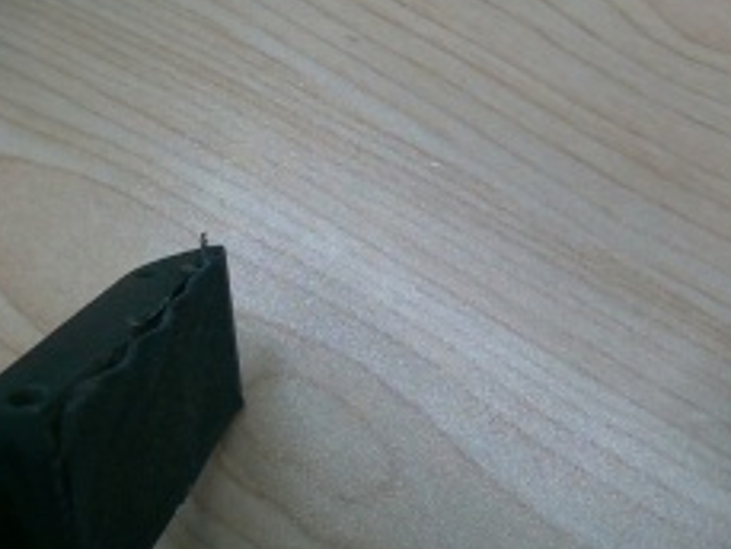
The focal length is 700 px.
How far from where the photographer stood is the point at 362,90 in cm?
12.6

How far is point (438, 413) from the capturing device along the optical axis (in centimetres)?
10.0

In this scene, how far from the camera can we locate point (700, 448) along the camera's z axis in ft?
0.30

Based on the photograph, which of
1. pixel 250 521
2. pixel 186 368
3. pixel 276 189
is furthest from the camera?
pixel 276 189

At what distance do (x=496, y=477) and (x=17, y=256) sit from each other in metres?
0.08

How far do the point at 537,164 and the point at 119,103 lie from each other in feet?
0.25

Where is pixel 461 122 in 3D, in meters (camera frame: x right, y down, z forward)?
(0.017, -0.027, 0.120)

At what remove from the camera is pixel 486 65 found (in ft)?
0.41

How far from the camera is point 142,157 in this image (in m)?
0.13

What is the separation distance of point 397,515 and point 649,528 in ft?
0.11

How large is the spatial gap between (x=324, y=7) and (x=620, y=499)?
0.10 meters

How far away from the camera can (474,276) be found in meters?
0.11

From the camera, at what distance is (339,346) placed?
106mm

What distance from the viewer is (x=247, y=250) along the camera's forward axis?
0.380 ft

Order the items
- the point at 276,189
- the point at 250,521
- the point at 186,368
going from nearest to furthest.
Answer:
the point at 186,368 < the point at 250,521 < the point at 276,189

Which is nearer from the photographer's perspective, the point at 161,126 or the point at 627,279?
the point at 627,279

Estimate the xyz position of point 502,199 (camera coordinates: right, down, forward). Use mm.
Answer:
(23, -12, 112)

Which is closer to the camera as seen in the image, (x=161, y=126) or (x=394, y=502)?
(x=394, y=502)

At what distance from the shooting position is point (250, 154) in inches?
4.87

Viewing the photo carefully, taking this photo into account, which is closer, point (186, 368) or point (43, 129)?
point (186, 368)

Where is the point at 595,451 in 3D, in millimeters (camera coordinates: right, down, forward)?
(32, 24, 93)

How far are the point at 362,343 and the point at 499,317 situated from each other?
0.02 m

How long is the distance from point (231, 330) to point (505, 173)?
0.170 ft
